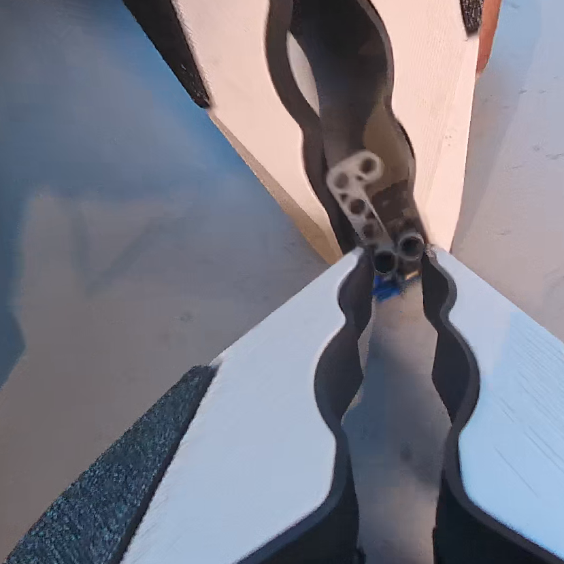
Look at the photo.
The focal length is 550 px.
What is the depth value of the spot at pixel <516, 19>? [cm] about 18.7 cm
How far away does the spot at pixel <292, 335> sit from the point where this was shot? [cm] about 10.4 cm
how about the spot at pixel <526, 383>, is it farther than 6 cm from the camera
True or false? true
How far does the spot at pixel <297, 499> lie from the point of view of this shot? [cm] about 7.1 cm
